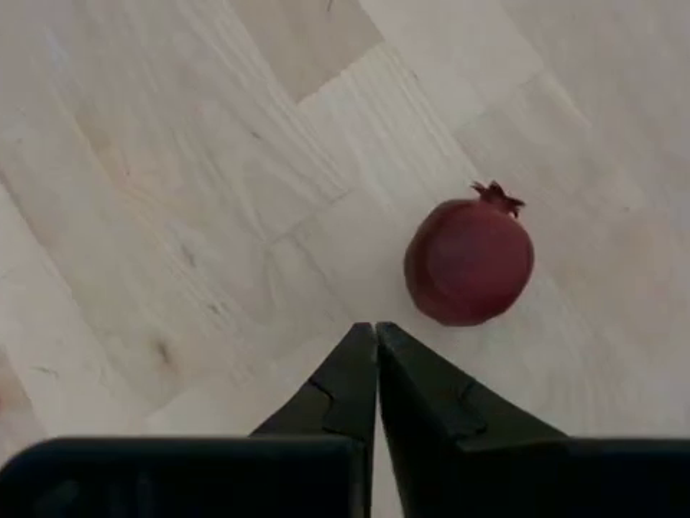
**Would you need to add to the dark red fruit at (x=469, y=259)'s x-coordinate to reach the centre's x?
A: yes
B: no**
B

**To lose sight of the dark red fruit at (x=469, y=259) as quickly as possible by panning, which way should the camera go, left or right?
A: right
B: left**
B

